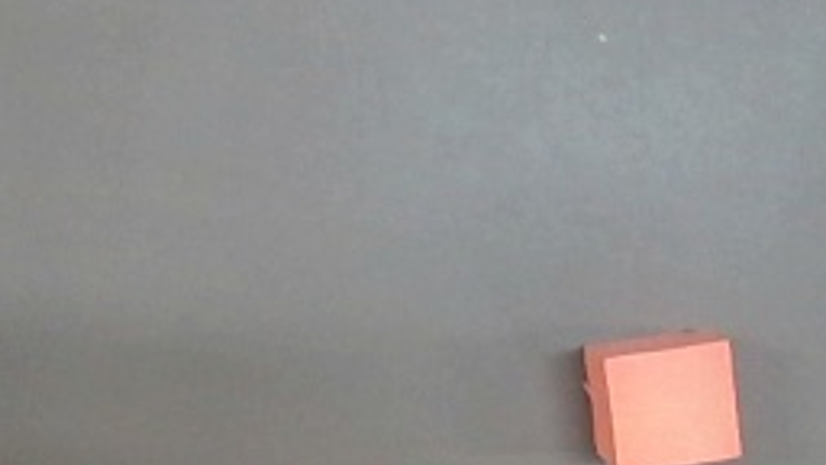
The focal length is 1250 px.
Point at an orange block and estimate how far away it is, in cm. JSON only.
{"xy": [666, 408], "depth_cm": 60.6}
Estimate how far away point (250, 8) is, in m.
0.637
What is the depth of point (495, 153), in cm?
64.9
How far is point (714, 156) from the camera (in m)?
0.651
